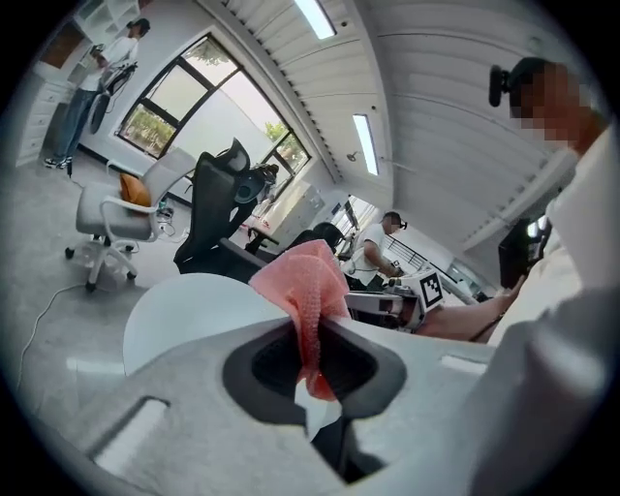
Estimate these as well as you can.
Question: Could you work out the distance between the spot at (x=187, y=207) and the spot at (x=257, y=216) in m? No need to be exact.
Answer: approx. 1.7 metres

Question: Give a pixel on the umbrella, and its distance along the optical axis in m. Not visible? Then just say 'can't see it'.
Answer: can't see it

